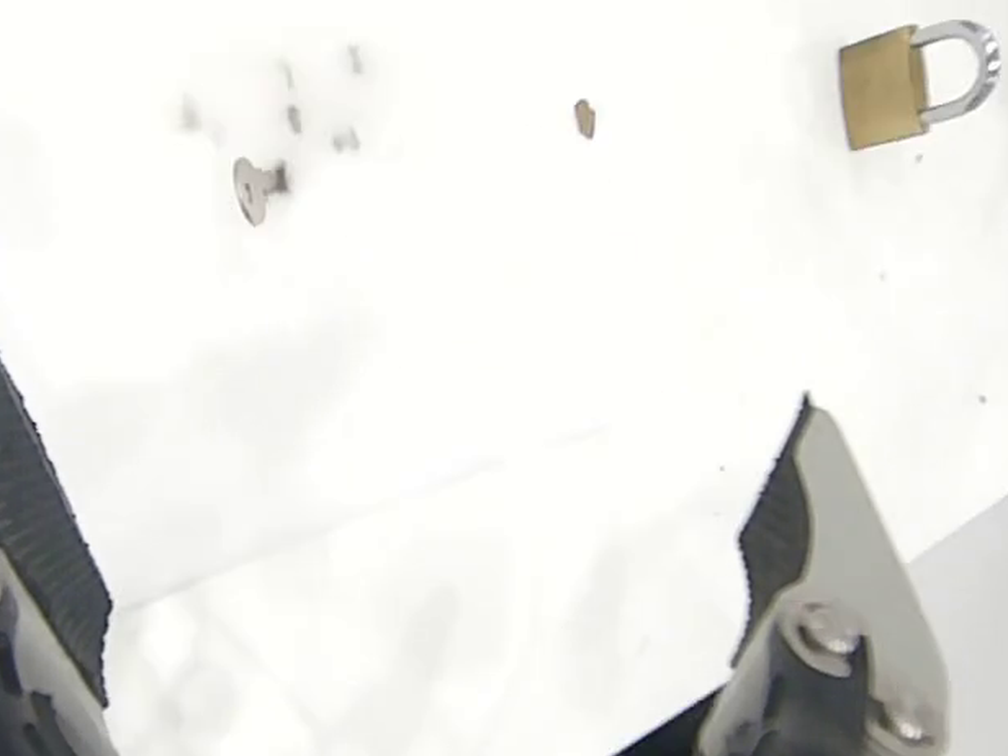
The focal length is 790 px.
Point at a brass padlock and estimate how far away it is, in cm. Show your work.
Position in the image: (889, 105)
Edges: (909, 27), (930, 126)
Size in pixels = √((930 - 909)² + (126 - 27)²) = 101 px
Real size ≈ 4.1 cm
Distance = focal length · real size / size in pixels = 790 · 4.1 / 101 = 32.1 cm
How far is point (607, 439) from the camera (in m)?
0.30
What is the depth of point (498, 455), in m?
0.28
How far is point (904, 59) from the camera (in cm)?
31.0
